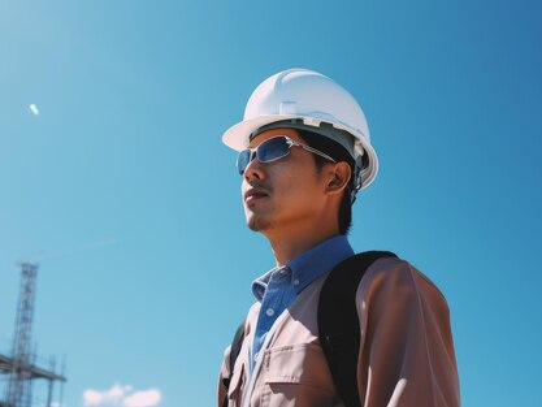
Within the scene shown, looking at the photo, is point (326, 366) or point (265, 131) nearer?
point (326, 366)

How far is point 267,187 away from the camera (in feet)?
9.38

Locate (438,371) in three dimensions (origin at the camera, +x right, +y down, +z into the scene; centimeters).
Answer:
(49, 49, 212)

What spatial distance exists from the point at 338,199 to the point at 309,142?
0.86 feet

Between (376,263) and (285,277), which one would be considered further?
(285,277)

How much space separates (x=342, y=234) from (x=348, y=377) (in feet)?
2.76

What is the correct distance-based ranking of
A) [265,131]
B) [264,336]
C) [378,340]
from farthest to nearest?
[265,131], [264,336], [378,340]

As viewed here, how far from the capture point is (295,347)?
7.69 feet

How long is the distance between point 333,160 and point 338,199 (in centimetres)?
16

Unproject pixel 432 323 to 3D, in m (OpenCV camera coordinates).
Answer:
(0.49, 0.36, 2.21)

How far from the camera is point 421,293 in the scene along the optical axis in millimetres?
2253

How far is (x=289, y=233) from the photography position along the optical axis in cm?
287

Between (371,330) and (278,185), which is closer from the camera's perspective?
(371,330)

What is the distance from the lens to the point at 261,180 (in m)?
2.88

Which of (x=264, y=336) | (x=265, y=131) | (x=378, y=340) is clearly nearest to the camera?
(x=378, y=340)

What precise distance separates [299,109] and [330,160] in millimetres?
286

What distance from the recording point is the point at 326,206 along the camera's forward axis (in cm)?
292

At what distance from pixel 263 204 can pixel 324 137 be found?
429 mm

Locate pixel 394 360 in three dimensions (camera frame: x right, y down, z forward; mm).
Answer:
(356, 453, 2099)

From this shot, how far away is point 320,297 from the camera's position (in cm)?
239

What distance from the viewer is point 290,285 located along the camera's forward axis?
9.10 feet

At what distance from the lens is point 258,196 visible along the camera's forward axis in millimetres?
2877

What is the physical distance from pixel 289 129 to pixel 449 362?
1256 millimetres
